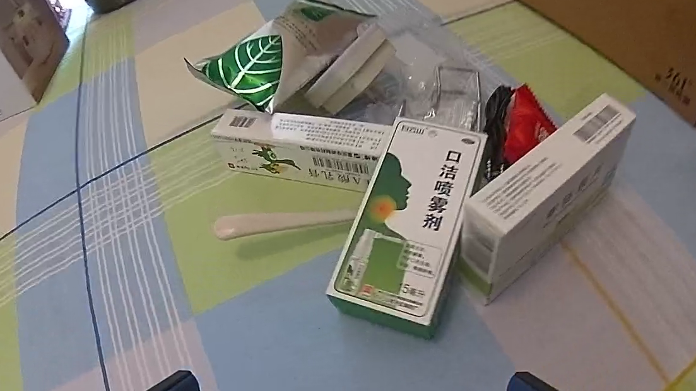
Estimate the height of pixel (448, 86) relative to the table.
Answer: Its height is 2.0cm.
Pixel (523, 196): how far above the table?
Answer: It's 7.1cm up.
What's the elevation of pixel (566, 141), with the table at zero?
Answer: It's 7.1cm up.
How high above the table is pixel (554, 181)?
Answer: Its height is 7.1cm.
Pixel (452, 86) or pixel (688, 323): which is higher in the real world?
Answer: It's pixel (452, 86).
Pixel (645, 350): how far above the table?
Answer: It's 0.0cm up.
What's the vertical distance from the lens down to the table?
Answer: The camera is at 24.1cm.
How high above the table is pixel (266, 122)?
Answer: It's 3.5cm up.
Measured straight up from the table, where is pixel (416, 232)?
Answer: It's 3.9cm up.
